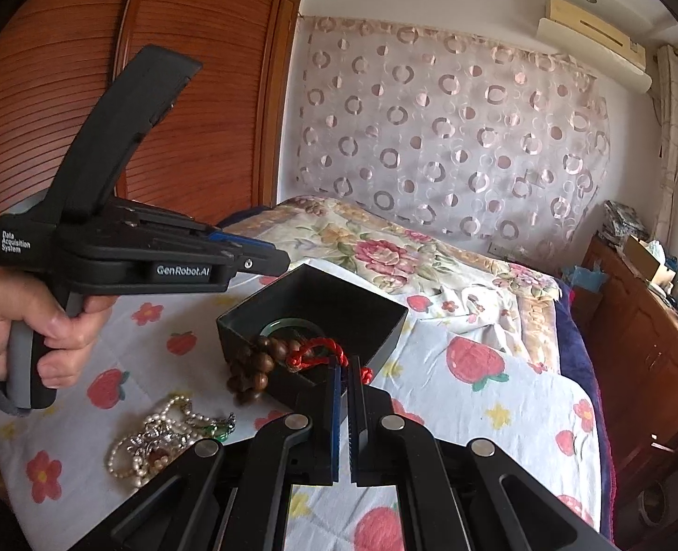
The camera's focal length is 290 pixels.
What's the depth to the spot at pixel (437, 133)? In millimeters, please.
Close to 1696 millimeters.
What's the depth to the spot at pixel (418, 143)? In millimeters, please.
Close to 1779 millimeters.
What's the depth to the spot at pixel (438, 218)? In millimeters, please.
Close to 1960 millimeters.
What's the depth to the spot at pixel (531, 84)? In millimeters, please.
Close to 1246 millimeters.
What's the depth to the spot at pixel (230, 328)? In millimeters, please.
Close to 221 millimeters.
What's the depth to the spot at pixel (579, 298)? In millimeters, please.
Close to 1245 millimeters.
